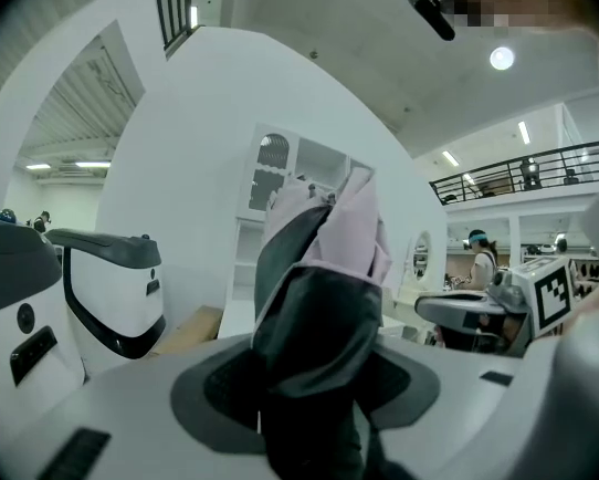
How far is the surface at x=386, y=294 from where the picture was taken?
Approx. 56.9 inches
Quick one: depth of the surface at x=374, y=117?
Approx. 62.9 inches
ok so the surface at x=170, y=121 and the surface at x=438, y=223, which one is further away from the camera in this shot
The surface at x=438, y=223
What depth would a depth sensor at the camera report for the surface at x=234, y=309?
Approx. 32.4 inches
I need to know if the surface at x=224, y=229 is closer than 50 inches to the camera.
Yep
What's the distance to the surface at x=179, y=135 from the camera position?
Approx. 39.3 inches
